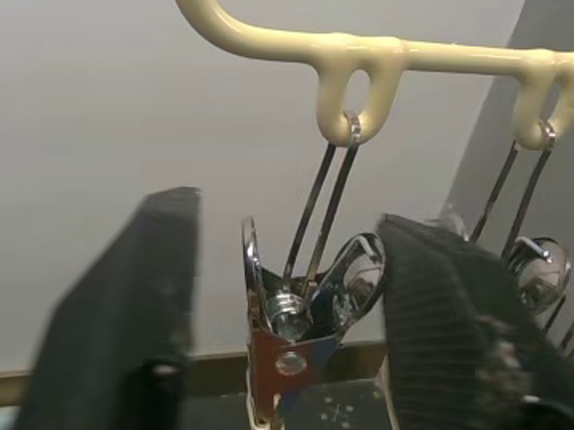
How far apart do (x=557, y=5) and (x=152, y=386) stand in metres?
0.817

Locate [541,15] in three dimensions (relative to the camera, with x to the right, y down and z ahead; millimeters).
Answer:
(313, -246, 781)

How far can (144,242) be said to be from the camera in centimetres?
8.0

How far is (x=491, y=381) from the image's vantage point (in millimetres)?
69

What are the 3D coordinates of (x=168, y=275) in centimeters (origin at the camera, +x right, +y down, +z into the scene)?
(-1.4, 0.7, 7.6)

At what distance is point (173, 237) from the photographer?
83mm

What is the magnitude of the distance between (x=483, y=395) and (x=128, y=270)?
4.2cm

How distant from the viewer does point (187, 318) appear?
0.236ft

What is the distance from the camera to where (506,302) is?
7.7 centimetres

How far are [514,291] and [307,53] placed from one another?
85mm

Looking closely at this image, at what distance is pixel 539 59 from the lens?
161 millimetres

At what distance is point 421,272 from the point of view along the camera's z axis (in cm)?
9.1

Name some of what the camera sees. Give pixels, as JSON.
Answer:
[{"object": "clip", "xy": [285, 339]}]

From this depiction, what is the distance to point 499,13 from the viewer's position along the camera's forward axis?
2.610ft
